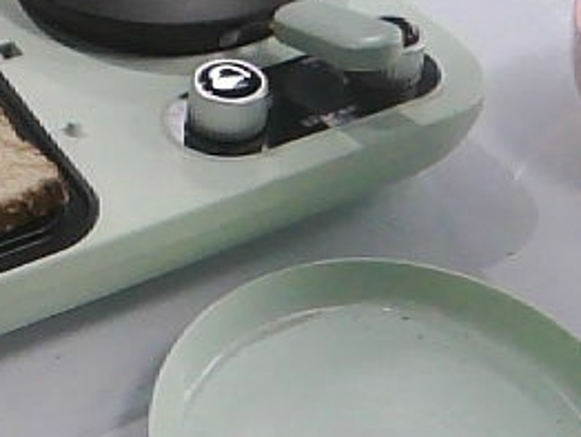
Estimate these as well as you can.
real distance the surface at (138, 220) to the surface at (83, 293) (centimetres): 3.7
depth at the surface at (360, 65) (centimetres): 44.8
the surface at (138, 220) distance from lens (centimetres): 41.9
